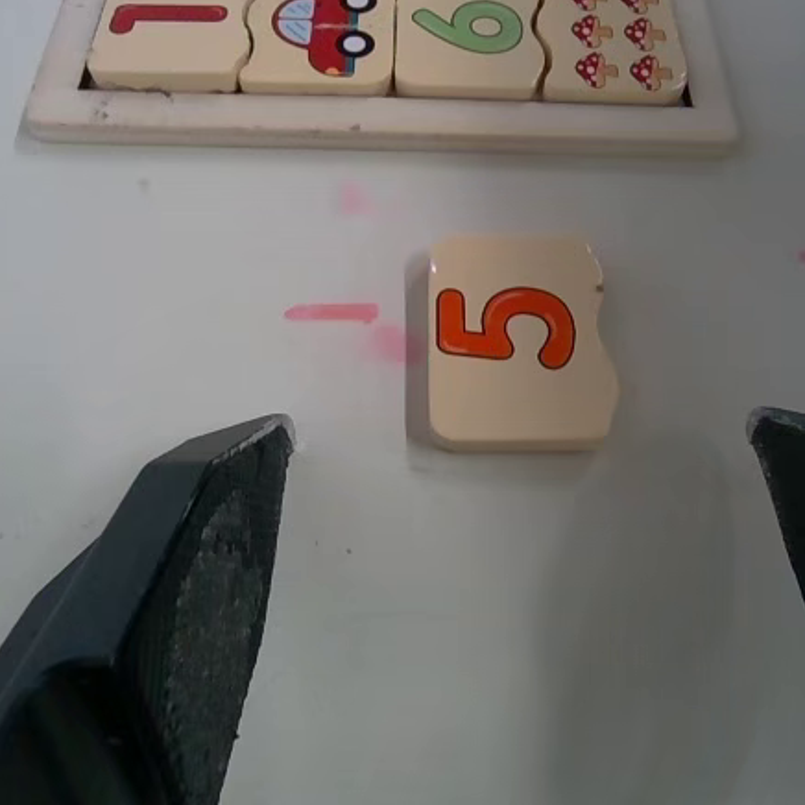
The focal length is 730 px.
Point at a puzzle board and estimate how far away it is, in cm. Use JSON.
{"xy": [623, 80], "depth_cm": 13.9}
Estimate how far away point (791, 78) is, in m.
0.15
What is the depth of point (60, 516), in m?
0.10
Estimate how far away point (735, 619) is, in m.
0.10
